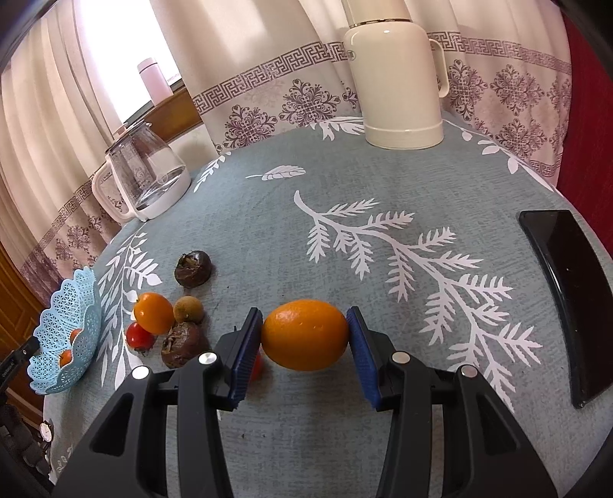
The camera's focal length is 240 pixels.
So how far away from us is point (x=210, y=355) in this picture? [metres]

About 0.076 metres.

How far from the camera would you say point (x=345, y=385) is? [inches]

About 4.4 inches.

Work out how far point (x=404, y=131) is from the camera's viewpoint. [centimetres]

About 25.9 centimetres.

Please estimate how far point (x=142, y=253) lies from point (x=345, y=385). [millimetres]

About 343 millimetres.

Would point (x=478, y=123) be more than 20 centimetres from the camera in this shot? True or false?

True.

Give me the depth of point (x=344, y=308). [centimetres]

About 14.8 centimetres.

